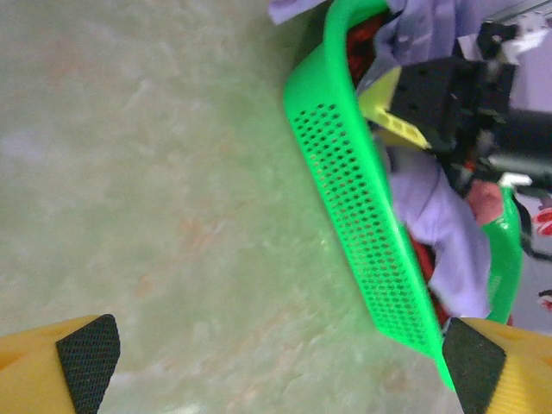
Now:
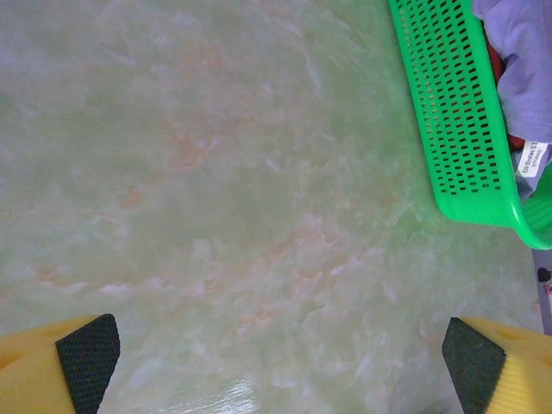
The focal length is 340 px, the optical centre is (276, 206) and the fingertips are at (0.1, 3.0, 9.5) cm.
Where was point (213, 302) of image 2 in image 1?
[208, 382]
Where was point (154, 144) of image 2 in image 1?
[166, 232]
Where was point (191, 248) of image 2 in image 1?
[191, 331]
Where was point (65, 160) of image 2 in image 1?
[82, 253]
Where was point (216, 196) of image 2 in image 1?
[217, 278]
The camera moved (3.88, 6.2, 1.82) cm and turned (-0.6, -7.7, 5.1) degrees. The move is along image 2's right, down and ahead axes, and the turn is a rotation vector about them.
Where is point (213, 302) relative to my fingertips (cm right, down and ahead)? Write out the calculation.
Match in image 1: (208, 382)
Lens distortion: small
Without the rotation = (208, 382) rotated by (0.6, 7.7, -5.1) degrees = (270, 378)
Parallax in y = 378 - 302 = 76 px
Pixels from centre = 378 - 206 = 172 px
Depth = (focal length * move down - pixels from centre * move ahead) / parallax = (340 * 6.2 - 172 * 1.82) / 76 = (2108 - 313.04) / 76 = 1794.96 / 76 = 23.6 cm
Right of the camera = (x - centre x) * depth / focal length = (213 - 276) * 23.6 / 340 = -4.4 cm
Down from the camera = (y - centre y) * depth / focal length = (302 - 206) * 23.6 / 340 = 6.7 cm
From the fingertips = (right, down, depth) - fingertips = (-4.4, 6.7, 23.6) - (0.1, 3.0, 9.5) = (-4.5, 3.7, 14.1) cm
Would closing now pinch that exact spot? no
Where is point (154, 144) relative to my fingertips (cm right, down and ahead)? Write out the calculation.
Match in image 1: (166, 232)
Lens distortion: small
Without the rotation = (166, 232) rotated by (0.6, 7.7, -5.1) degrees = (217, 235)
Parallax in y = 235 - 144 = 91 px
Pixels from centre = 235 - 206 = 29 px
Depth = (focal length * move down - pixels from centre * move ahead) / parallax = (340 * 6.2 - 29 * 1.82) / 91 = (2108 - 52.78) / 91 = 2055.22 / 91 = 22.6 cm
Right of the camera = (x - centre x) * depth / focal length = (154 - 276) * 22.6 / 340 = -8.1 cm
Down from the camera = (y - centre y) * depth / focal length = (144 - 206) * 22.6 / 340 = -4.1 cm
From the fingertips = (right, down, depth) - fingertips = (-8.1, -4.1, 22.6) - (0.1, 3.0, 9.5) = (-8.2, -7.1, 13.1) cm
Would closing now pinch that exact spot? no
